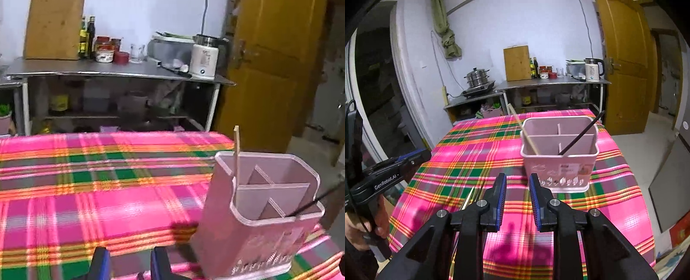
What's the extra depth of the surface at <193, 107> beyond the surface at <16, 279>? In feet, please. Round it. Don't use digits.

Five feet

What's the extra depth of the surface at <84, 128> beyond the pink divided utensil holder at <253, 229>? In feet, please. Round it. Don't use digits.

Five feet

What's the extra depth of the surface at <111, 94> beyond the plaid table at <5, 229>? In feet, please. Round it. Don't use digits.

Four feet

In terms of distance from the camera, does the surface at <264, 104> exceed the surface at <90, 52>?

Yes

Give the depth of the surface at <155, 76> relative to the camera. In feet, please. Round it. Don't use digits.

Four feet

